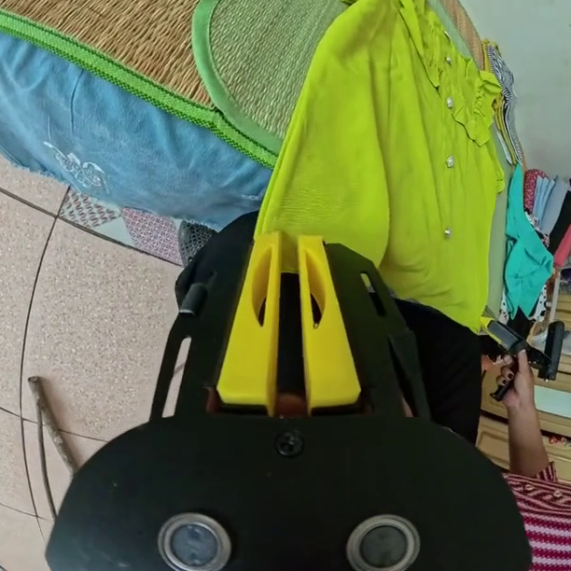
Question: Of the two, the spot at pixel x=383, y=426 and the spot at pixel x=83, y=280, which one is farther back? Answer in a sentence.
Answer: Given the spot at pixel x=383, y=426 and the spot at pixel x=83, y=280, the farther one from the lens is the spot at pixel x=83, y=280.

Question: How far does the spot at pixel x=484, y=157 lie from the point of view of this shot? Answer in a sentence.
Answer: In this image, the depth of the spot at pixel x=484, y=157 is roughly 0.501 m.

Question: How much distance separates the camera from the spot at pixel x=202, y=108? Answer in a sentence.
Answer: Looking through the camera, the spot at pixel x=202, y=108 is about 0.156 m away.

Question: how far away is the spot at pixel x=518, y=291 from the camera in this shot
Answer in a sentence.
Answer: From the viewpoint of this photo, the spot at pixel x=518, y=291 is 0.808 m away.

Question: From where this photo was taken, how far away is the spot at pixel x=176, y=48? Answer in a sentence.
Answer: The estimated depth of the spot at pixel x=176, y=48 from the camera is 0.134 m.

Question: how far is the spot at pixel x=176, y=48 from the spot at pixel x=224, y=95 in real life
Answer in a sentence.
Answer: Taking depth into account, the spot at pixel x=224, y=95 and the spot at pixel x=176, y=48 are 0.058 m apart.

